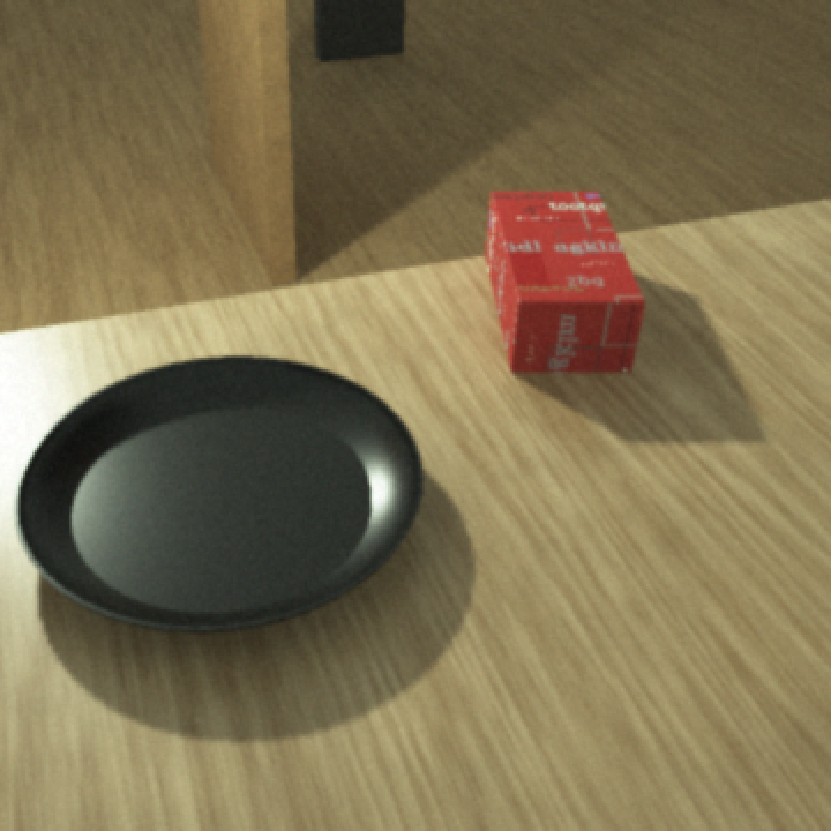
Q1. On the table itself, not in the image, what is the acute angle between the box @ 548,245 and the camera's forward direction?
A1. ~5 deg

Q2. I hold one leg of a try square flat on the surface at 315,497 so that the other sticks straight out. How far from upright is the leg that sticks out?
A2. ~0 deg

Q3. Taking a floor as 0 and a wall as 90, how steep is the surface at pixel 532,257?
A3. ~0 deg

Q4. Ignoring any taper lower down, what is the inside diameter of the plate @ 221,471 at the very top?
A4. ~19.8 cm

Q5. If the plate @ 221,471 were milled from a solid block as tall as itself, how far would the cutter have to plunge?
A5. ~1.8 cm

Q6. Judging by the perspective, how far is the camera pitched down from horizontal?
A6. ~38 deg

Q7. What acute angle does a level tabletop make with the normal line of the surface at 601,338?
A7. ~0 deg

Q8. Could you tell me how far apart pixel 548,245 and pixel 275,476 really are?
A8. ~23.6 cm

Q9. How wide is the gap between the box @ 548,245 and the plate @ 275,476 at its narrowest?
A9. ~9.7 cm

